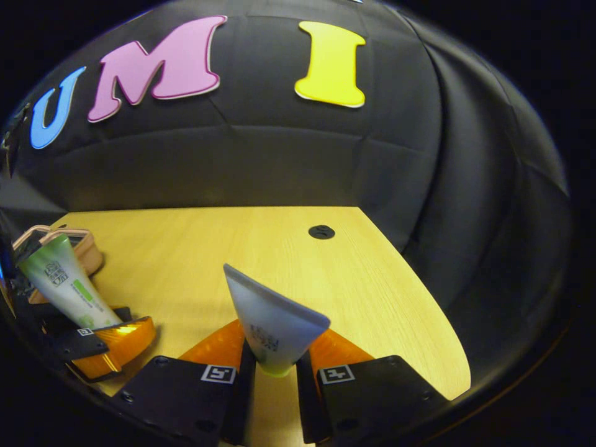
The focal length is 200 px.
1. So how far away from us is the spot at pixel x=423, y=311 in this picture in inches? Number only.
8.6
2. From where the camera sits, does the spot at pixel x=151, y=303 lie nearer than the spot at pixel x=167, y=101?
Yep.
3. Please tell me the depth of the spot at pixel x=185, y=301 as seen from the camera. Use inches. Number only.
8.6
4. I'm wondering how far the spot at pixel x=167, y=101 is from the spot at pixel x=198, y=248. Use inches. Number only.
14.4
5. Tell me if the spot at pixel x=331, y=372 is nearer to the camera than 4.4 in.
Yep.
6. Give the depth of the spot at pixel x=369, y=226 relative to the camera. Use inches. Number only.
17.8
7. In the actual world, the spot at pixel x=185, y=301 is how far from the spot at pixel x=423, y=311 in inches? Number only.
13.3
